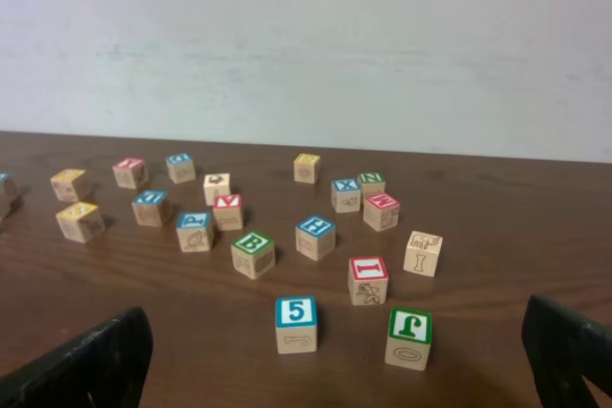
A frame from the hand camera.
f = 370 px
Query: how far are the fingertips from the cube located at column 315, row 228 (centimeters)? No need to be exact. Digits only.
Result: 28
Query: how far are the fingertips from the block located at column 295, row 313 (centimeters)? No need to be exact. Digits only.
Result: 19
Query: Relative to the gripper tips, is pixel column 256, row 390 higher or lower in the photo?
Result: lower
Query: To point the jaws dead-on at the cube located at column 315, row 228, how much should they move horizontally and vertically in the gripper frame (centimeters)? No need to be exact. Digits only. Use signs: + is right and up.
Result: [-1, -11]
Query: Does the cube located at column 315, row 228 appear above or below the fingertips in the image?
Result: above
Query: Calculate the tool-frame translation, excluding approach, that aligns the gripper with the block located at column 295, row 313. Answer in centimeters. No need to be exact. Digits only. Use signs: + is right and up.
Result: [-3, -12]
